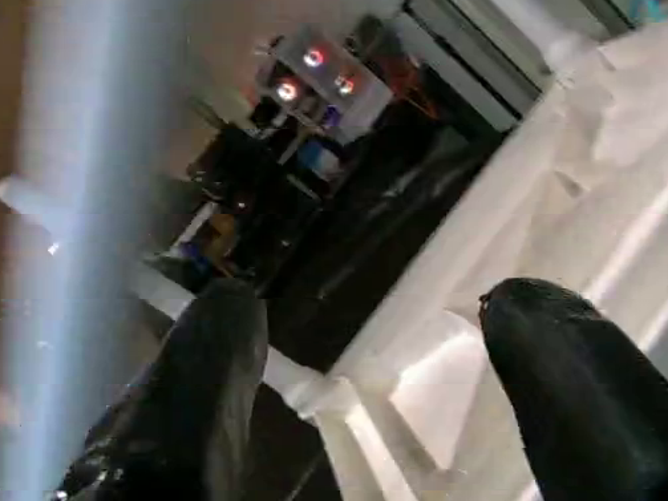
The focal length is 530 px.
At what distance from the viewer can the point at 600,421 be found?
0.217 ft

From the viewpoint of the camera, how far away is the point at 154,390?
0.073m

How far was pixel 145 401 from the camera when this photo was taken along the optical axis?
0.232ft

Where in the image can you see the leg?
[89, 203]

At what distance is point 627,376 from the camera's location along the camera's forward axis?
0.227 ft

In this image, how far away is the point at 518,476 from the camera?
0.877 ft

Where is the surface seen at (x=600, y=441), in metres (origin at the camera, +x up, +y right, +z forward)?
(-0.024, 0.034, 0.065)

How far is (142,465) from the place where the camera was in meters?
0.061

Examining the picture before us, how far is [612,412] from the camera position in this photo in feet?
0.215

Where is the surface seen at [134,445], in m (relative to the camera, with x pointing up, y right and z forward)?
(-0.024, -0.024, 0.063)

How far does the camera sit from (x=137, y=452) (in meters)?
0.063
